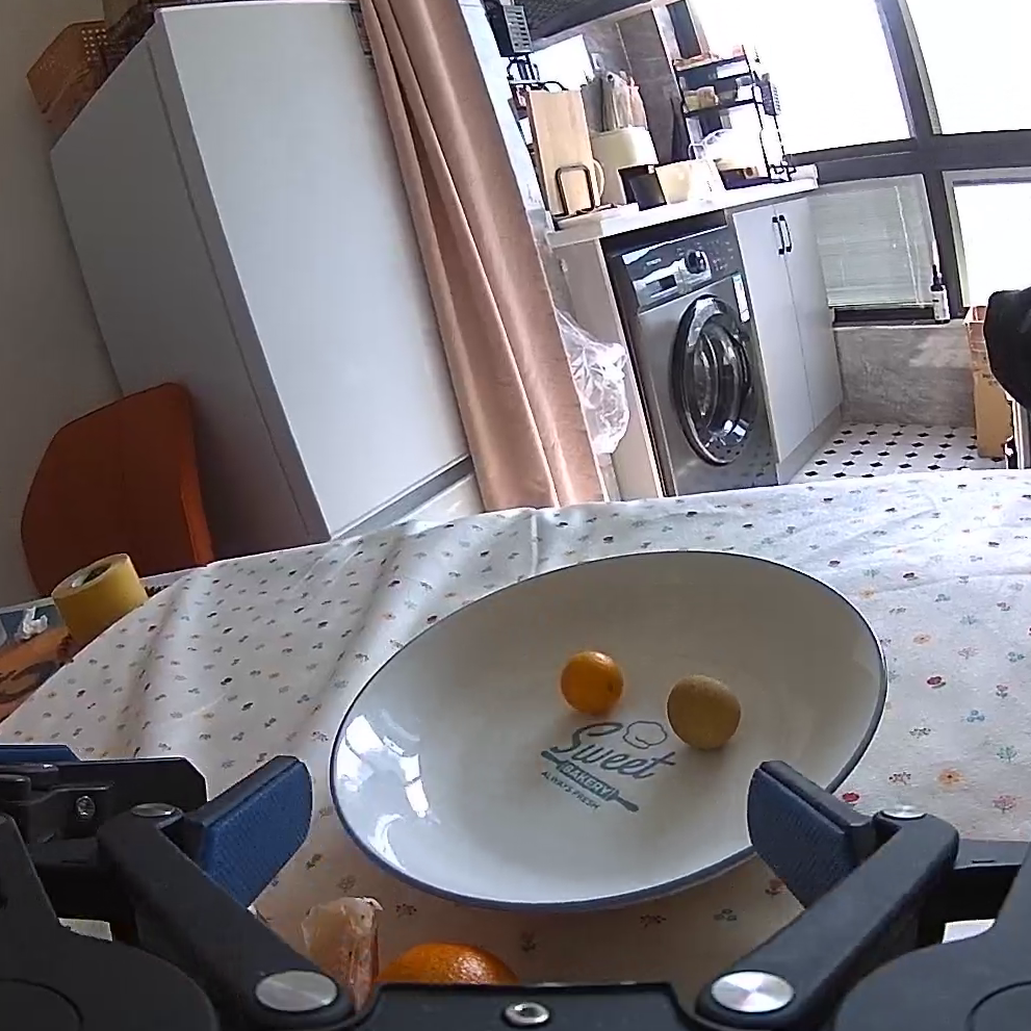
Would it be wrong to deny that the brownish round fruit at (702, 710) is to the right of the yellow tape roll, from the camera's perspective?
Yes.
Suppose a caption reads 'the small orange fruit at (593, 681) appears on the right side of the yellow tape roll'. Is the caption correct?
Yes.
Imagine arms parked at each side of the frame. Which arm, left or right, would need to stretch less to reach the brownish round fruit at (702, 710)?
Right.
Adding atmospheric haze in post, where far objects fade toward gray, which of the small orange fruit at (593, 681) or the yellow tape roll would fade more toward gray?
The yellow tape roll.
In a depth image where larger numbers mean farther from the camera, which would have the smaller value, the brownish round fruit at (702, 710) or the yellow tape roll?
The brownish round fruit.
